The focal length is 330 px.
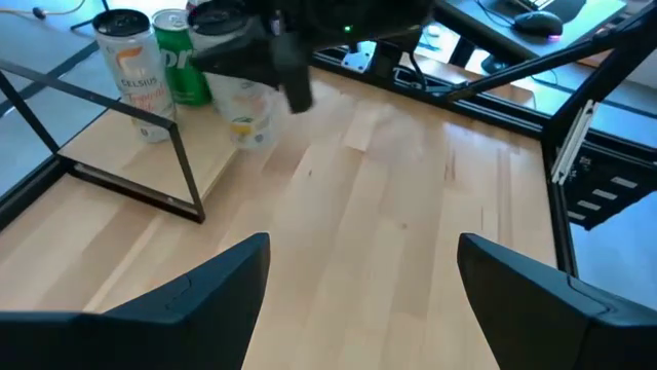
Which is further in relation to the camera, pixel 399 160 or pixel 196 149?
pixel 399 160

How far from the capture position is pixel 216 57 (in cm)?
27.8

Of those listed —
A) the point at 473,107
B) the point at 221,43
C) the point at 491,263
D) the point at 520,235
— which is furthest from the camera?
the point at 473,107

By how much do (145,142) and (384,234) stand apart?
0.35 m

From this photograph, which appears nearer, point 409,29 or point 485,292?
point 485,292

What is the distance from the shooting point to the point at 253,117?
358 millimetres

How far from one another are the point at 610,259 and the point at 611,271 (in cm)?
7.1

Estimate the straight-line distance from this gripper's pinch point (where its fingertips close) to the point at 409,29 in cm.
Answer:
24.8

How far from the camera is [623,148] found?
2.135ft

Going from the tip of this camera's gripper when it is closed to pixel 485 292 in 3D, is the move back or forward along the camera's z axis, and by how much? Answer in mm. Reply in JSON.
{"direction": "back", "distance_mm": 20}

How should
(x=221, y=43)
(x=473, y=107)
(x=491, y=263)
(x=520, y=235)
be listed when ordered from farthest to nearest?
(x=473, y=107)
(x=520, y=235)
(x=221, y=43)
(x=491, y=263)

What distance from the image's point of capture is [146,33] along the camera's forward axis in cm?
34.6

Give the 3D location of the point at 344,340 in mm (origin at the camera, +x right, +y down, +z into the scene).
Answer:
(15, 175, 383)

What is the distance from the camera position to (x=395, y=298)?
42.2cm

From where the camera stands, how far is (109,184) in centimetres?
45.4

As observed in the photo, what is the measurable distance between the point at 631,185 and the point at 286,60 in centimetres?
76.6

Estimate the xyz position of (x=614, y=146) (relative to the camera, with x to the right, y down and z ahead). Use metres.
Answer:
(0.561, -0.084, 0.652)

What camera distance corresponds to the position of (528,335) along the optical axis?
7.3 cm

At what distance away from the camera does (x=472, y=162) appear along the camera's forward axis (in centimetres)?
59.2

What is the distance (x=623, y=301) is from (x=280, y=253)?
0.40 m

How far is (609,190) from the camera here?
2.228 ft

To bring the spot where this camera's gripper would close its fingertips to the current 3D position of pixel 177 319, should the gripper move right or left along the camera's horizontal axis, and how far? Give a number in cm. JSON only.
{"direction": "left", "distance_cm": 3.7}

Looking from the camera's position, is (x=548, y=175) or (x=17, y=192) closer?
(x=17, y=192)

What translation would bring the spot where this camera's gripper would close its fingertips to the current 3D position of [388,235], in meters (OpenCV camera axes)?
(0.071, 0.048, 0.366)

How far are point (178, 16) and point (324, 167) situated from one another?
0.28 m

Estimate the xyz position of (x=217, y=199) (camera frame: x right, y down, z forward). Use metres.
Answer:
(-0.161, 0.016, 0.467)

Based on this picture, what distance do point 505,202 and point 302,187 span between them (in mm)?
336
